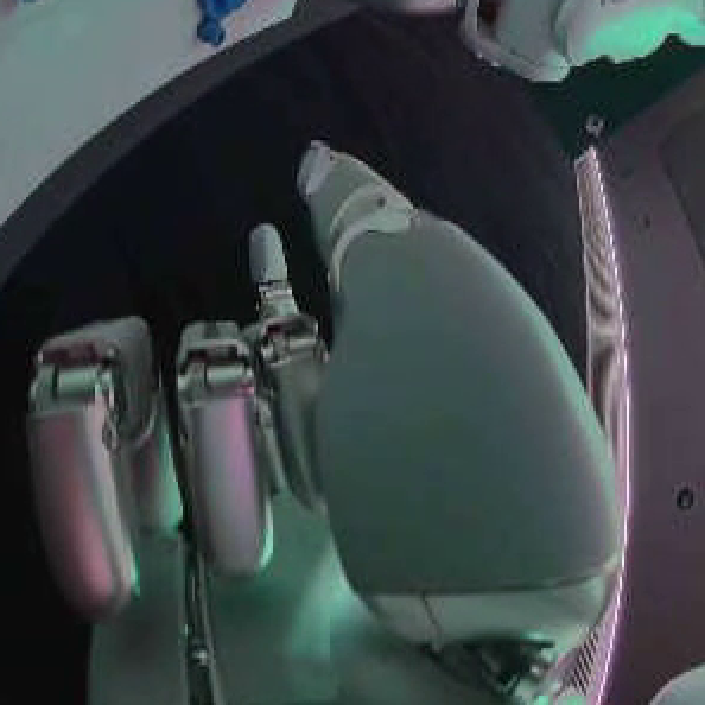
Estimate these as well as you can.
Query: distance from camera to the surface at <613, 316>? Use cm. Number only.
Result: 136.6
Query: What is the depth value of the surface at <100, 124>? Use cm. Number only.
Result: 17.4
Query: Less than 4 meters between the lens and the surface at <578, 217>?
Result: yes
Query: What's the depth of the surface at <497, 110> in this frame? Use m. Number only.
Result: 1.428
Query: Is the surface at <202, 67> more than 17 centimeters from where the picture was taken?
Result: yes
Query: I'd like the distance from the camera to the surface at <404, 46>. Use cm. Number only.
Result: 109.3
